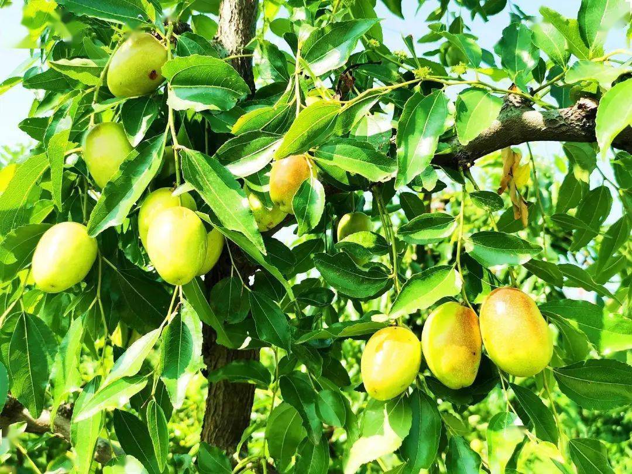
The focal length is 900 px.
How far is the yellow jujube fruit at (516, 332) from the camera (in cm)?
43.3
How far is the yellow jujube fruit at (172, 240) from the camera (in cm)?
41.7
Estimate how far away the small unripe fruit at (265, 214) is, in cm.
50.7
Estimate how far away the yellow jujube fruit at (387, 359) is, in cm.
44.5
